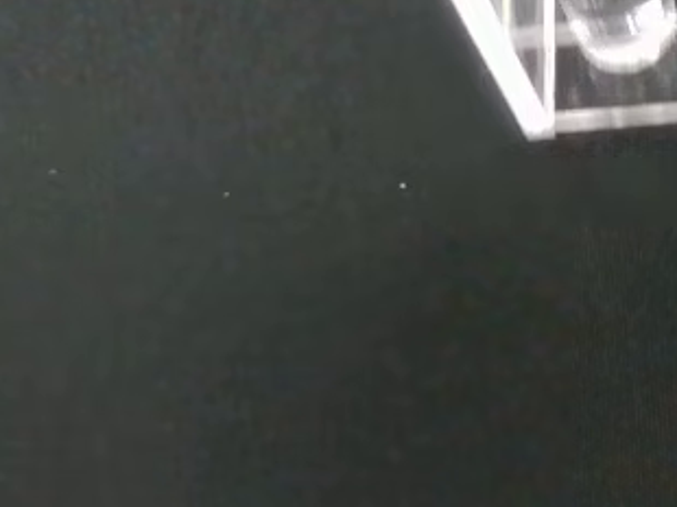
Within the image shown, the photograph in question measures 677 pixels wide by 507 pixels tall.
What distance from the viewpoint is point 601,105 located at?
0.711 feet

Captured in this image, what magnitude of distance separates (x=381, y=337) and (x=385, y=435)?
0.016 metres

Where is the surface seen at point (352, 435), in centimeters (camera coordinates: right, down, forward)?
(0.2, 2.9, 21.7)

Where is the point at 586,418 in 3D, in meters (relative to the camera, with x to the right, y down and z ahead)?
(0.038, 0.025, 0.206)

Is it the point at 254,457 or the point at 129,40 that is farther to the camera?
the point at 129,40

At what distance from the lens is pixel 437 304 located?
0.715 feet

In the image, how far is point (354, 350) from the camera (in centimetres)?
22.0

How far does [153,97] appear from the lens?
9.69 inches

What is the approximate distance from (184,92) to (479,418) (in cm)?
8.2

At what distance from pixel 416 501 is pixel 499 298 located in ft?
0.114

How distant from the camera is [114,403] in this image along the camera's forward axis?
23.2cm

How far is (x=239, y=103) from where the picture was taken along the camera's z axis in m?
0.240

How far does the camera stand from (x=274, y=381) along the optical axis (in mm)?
224

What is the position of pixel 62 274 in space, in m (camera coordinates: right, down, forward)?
(-0.050, 0.004, 0.242)

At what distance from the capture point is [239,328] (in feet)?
0.749

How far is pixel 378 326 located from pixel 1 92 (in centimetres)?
9.2

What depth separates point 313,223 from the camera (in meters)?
0.229

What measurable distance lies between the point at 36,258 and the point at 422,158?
75mm

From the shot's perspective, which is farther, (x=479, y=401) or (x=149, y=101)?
(x=149, y=101)

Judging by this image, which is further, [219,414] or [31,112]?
[31,112]
